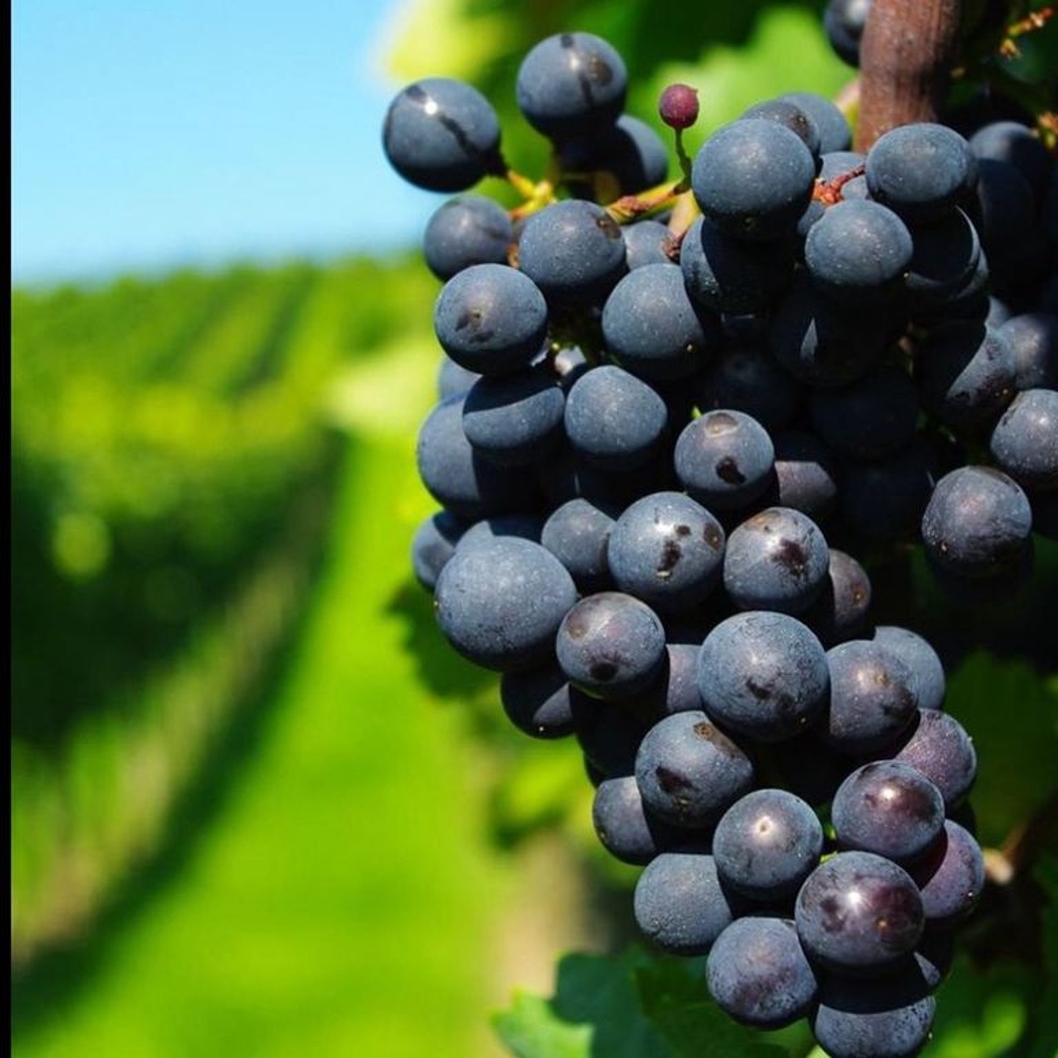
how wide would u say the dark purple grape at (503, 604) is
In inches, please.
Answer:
0.6 in.
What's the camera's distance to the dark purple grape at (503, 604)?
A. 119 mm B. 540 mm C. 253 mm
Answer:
C
